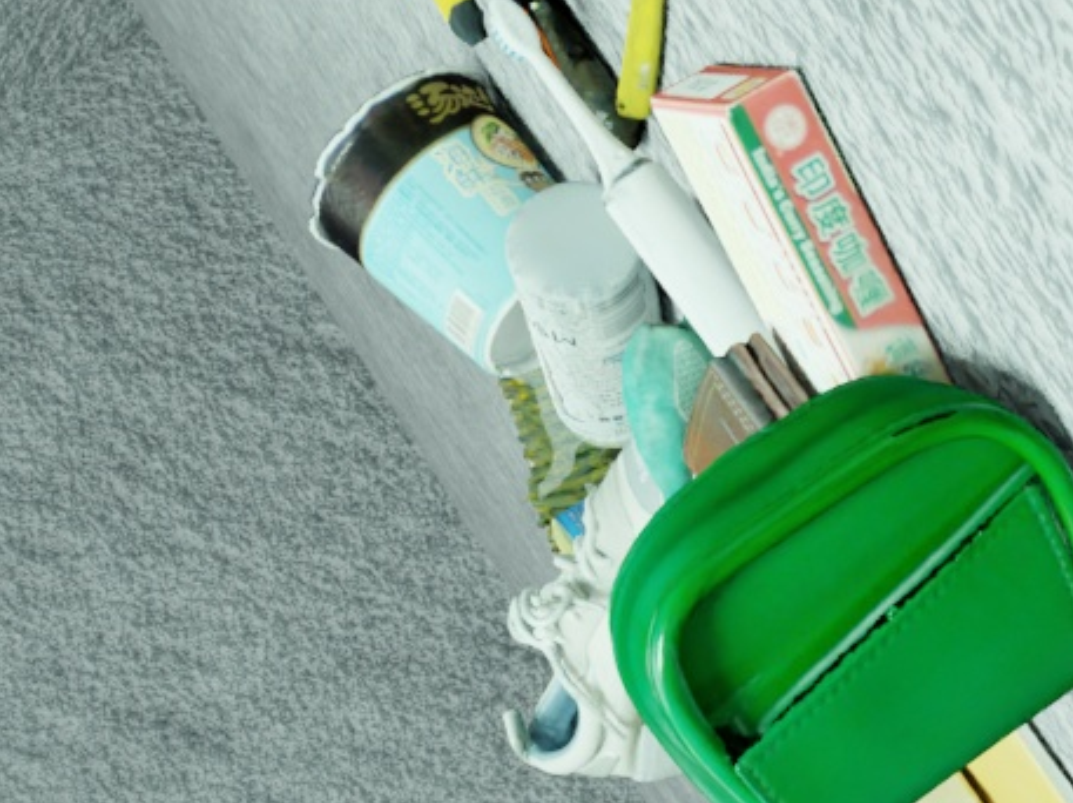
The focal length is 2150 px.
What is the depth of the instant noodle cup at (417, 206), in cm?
100.6
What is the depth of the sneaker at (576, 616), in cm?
95.9
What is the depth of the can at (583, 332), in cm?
94.3
